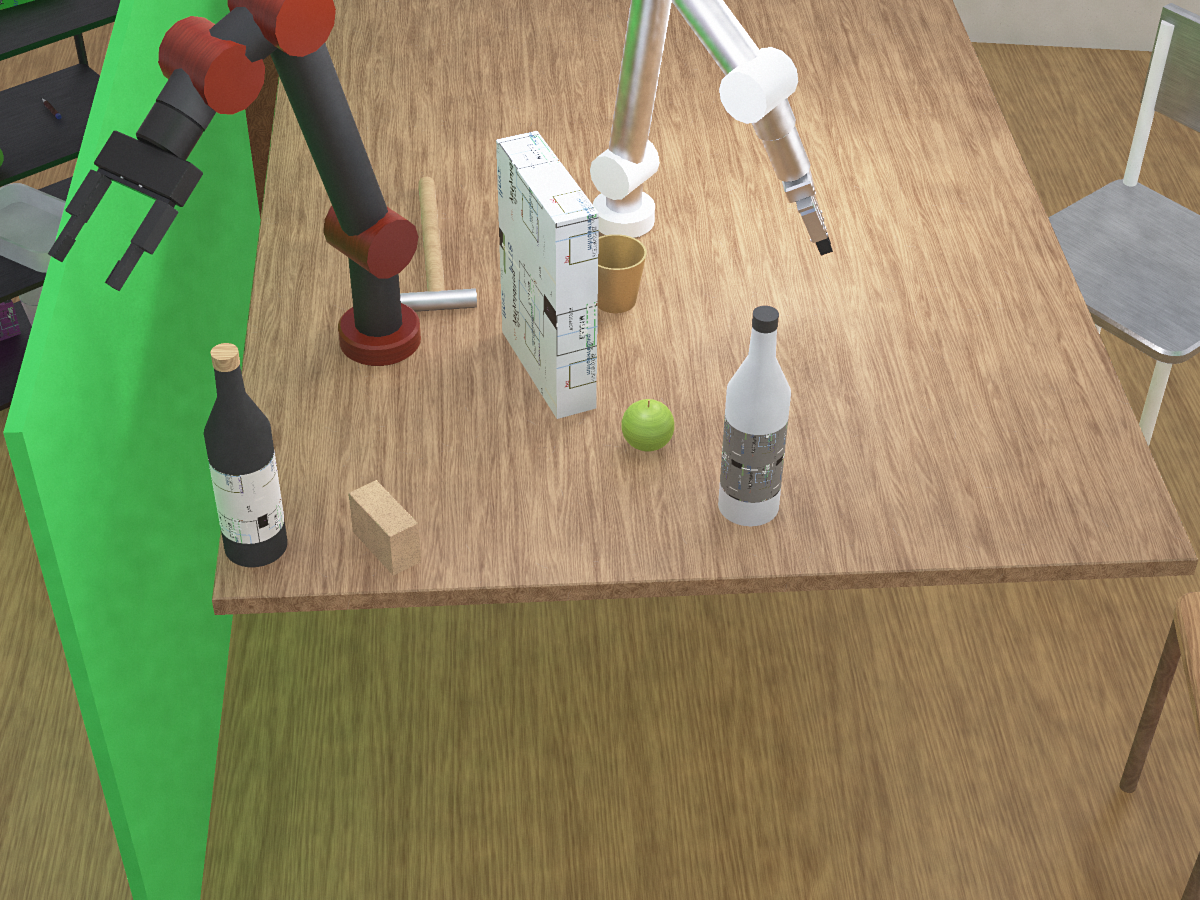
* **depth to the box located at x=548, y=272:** 2.25 m
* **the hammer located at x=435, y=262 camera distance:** 2.59 m
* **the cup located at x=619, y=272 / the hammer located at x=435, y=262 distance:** 0.28 m
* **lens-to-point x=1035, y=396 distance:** 2.42 m
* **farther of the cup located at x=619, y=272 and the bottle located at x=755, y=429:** The cup
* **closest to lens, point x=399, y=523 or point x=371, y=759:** Point x=399, y=523
